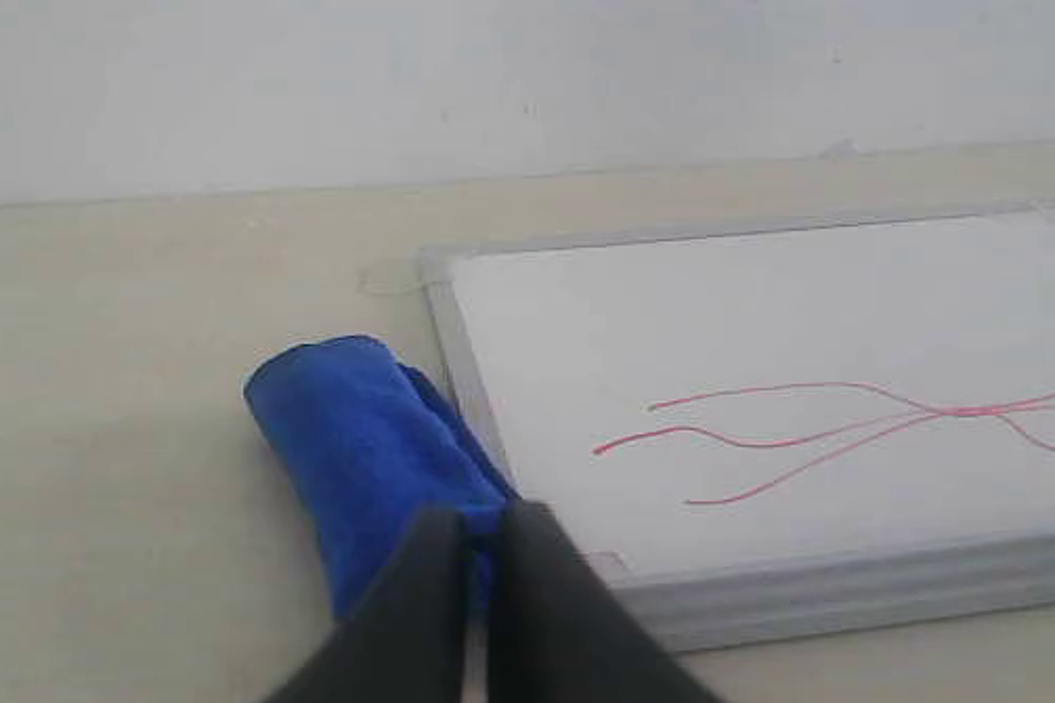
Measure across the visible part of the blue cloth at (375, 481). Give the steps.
Actual size ≈ 7.6 cm
Endpoints: (305, 510), (476, 440)
Size in the image = √((476 − 305)² + (510 − 440)²) = 185 px
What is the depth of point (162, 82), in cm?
63.3
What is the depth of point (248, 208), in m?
0.663
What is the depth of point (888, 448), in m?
0.441
